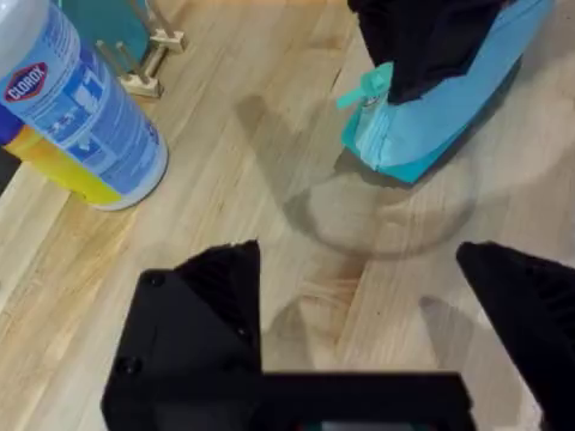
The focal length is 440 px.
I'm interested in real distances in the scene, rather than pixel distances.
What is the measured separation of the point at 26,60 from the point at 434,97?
282 mm

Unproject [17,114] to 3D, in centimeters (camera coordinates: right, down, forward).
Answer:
(-18.6, -7.0, 29.1)

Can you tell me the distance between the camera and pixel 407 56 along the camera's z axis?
238 millimetres

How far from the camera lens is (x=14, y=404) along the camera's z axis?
38.1 cm

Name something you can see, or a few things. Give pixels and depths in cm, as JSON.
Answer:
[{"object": "blue-and-white wipes canister", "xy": [62, 109], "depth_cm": 31.0}, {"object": "bag", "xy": [445, 114], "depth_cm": 34.7}, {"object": "small wooden rack", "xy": [151, 60], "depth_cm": 50.3}]

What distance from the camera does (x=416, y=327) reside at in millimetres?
346

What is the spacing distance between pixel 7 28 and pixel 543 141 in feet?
1.346

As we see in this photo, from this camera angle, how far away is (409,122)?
336 mm

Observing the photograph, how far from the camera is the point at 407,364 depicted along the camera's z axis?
33.8 centimetres

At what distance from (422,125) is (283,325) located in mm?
195

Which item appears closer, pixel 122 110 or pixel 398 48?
pixel 398 48

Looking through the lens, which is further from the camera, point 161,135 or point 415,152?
point 161,135

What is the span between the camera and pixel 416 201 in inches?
15.15

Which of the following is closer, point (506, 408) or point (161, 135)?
point (506, 408)

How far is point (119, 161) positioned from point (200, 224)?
9.4 cm

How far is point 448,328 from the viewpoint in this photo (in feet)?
1.120

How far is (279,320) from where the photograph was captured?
36.7 cm

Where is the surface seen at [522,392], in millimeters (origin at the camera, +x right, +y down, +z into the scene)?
(166, 125, 317)
